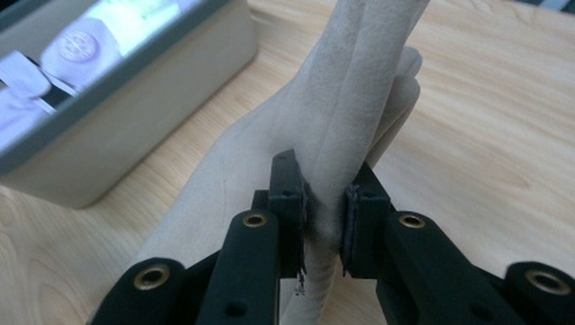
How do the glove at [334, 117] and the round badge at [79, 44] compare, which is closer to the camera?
The glove
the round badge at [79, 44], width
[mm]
30 millimetres
